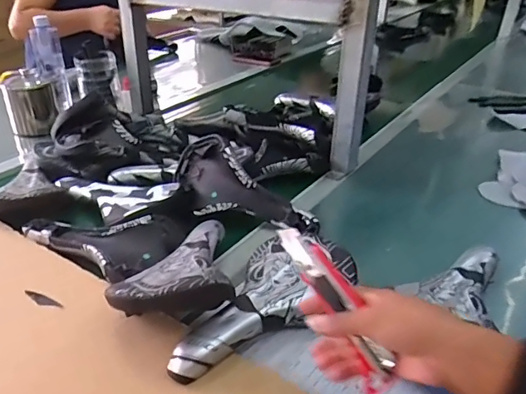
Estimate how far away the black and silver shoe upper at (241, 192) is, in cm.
73.4
